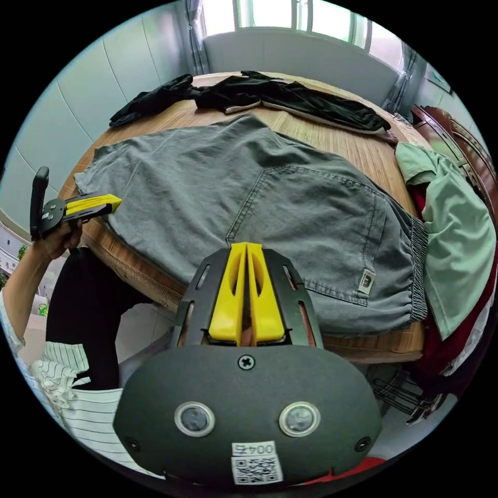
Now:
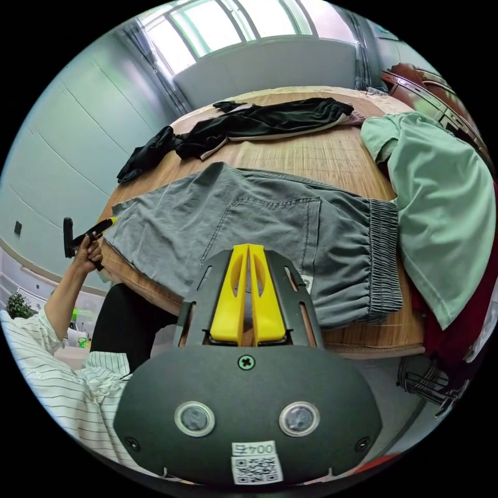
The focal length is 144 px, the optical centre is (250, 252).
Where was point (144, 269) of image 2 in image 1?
[123, 230]
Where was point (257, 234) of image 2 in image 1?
[311, 213]
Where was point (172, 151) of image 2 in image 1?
[185, 100]
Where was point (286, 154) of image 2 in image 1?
[330, 140]
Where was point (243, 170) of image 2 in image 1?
[283, 137]
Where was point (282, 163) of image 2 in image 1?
[327, 146]
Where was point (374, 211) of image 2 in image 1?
[414, 227]
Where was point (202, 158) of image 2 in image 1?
[226, 112]
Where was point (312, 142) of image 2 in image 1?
[353, 140]
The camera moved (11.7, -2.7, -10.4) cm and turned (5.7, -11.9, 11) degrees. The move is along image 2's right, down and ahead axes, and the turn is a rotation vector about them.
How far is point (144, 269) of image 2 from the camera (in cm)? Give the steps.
In image 1: (123, 230)
Lens distortion: too large to triangulate
Depth by eye ≈ 36.9 cm
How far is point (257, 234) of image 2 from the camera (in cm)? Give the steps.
In image 1: (311, 213)
Lens distortion: too large to triangulate
Depth by eye ≈ 29.8 cm
